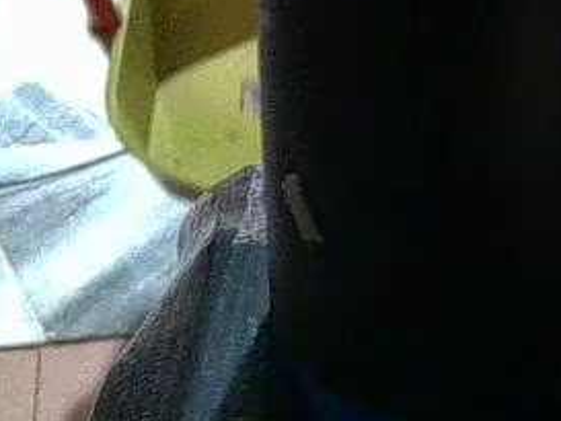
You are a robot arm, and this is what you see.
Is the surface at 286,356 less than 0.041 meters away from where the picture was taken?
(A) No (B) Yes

A

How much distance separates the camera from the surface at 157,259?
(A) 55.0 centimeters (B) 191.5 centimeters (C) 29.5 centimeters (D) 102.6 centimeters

D

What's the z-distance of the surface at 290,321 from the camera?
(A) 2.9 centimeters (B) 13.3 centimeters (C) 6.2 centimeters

C

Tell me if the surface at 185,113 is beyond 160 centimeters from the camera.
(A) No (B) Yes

A

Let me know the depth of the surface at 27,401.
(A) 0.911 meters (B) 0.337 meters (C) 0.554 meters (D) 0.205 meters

A

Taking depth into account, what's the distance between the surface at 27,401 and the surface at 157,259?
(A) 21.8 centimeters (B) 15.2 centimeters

A

